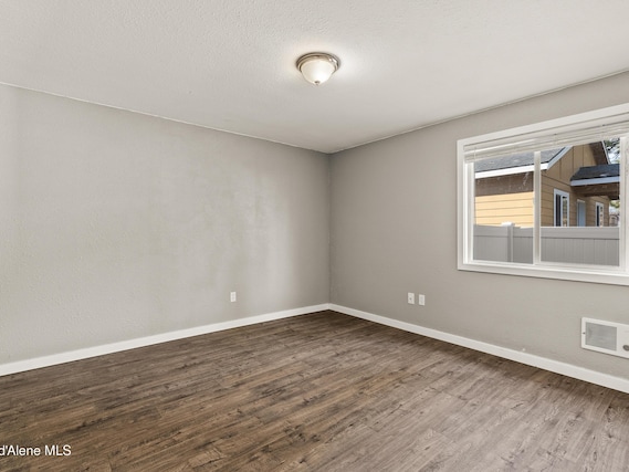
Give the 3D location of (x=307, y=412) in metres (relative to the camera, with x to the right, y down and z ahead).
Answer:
(-0.05, 1.19, 2.26)

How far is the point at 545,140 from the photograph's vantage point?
9.99ft

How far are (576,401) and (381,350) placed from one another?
156 centimetres

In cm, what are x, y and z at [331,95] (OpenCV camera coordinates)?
(15, -128, 307)

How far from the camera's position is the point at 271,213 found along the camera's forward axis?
4606 mm

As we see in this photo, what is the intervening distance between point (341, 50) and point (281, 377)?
255cm

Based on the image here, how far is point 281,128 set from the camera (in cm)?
404

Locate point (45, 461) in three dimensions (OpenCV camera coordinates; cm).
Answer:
(-141, 118, 174)

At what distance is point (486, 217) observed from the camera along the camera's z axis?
368 cm

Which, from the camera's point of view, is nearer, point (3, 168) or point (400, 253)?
point (3, 168)

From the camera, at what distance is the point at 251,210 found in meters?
4.39

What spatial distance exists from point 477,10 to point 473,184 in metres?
2.04

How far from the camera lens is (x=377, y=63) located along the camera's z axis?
2491 millimetres

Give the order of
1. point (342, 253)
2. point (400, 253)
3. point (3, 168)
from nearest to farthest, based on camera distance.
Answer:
point (3, 168) < point (400, 253) < point (342, 253)

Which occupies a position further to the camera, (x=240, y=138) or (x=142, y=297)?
(x=240, y=138)

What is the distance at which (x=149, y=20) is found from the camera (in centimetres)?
197

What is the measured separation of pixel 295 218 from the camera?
4876 millimetres

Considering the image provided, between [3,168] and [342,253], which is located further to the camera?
[342,253]

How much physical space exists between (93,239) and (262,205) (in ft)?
6.51

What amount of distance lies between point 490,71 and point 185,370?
3505mm

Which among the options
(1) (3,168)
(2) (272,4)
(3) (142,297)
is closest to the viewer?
(2) (272,4)

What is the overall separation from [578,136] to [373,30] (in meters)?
2.07

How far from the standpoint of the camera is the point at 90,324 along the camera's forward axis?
3.19 meters
